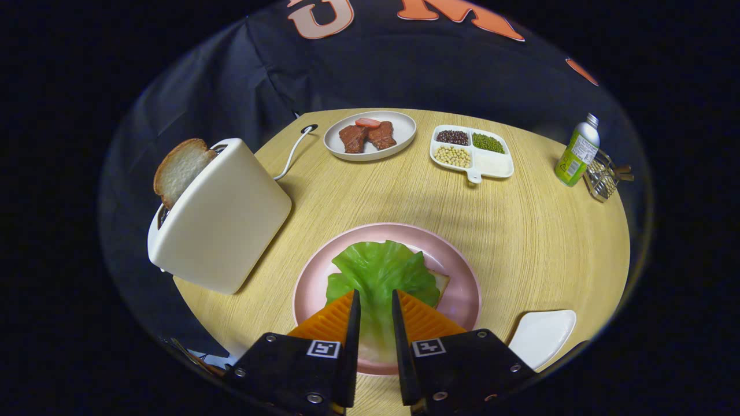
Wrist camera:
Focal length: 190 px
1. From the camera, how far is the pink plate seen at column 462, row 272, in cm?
About 17.9 cm
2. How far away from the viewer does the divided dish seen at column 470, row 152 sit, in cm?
About 30.4 cm
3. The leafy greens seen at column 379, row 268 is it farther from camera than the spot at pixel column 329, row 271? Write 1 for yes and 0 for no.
0
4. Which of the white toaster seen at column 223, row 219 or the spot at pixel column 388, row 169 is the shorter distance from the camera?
The white toaster seen at column 223, row 219
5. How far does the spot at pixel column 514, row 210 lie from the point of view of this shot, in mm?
About 236 mm
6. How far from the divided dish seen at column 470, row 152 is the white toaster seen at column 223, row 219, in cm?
About 41.2 cm
